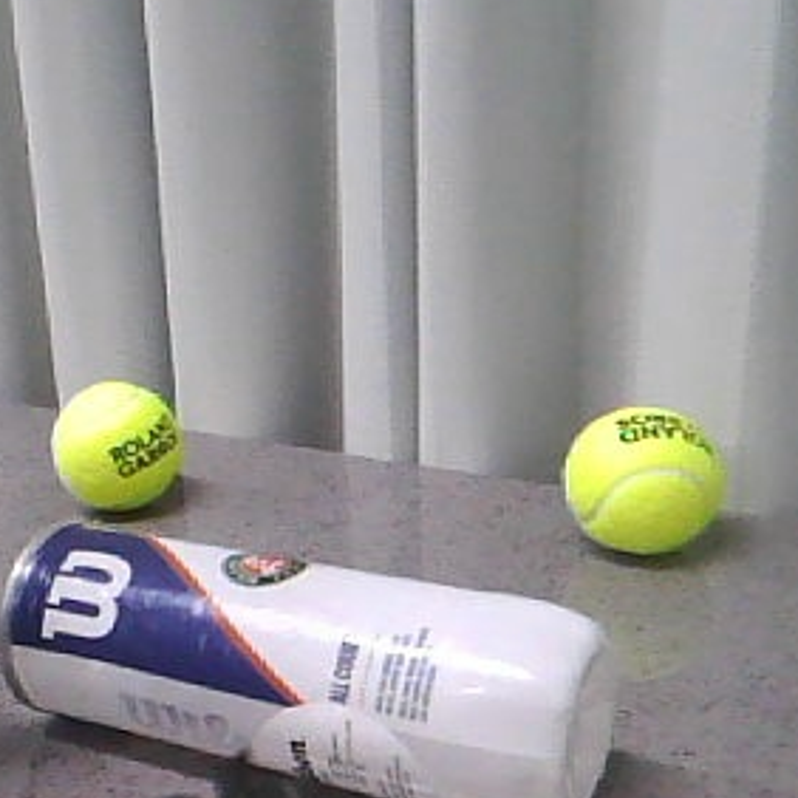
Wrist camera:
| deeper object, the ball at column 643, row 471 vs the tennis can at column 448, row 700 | the ball |
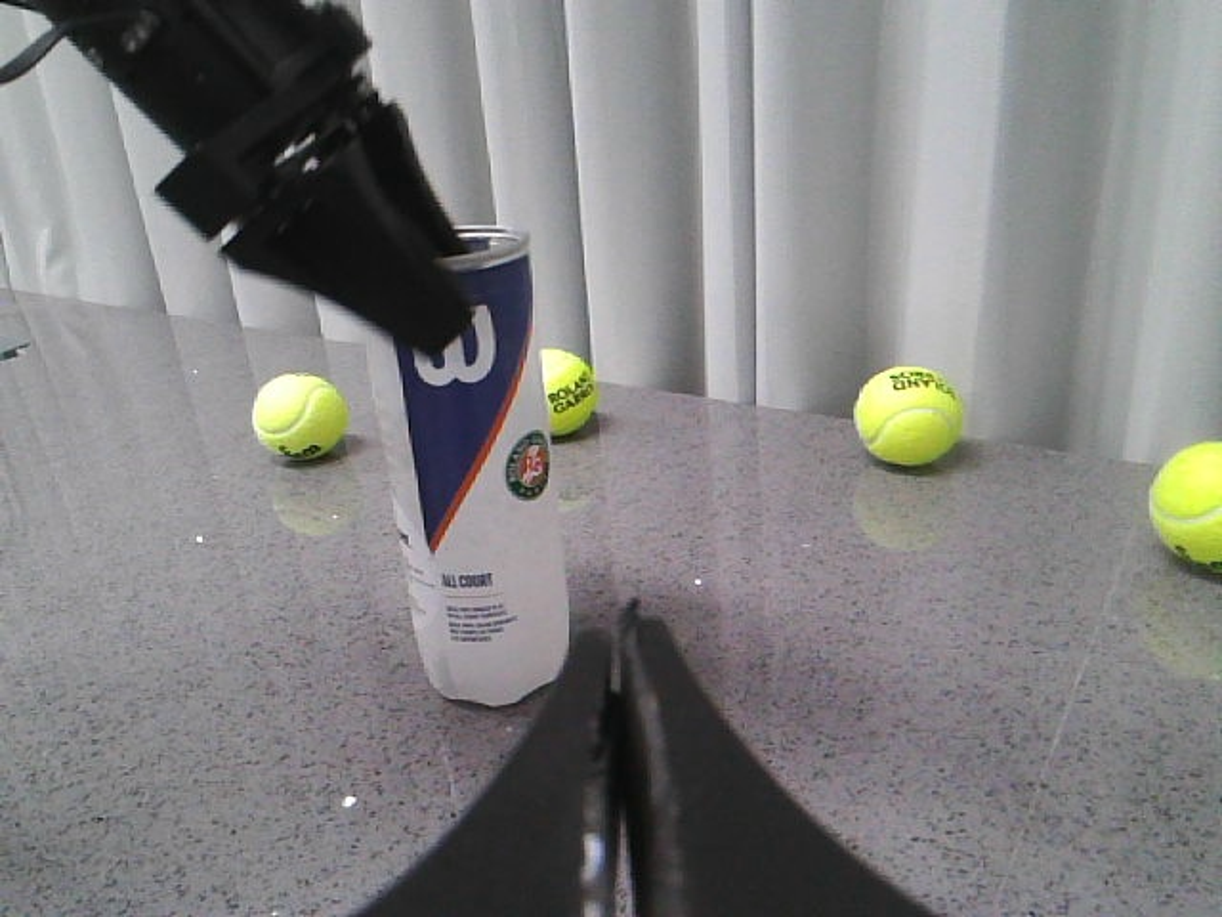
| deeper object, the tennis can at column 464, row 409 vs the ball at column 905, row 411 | the ball |
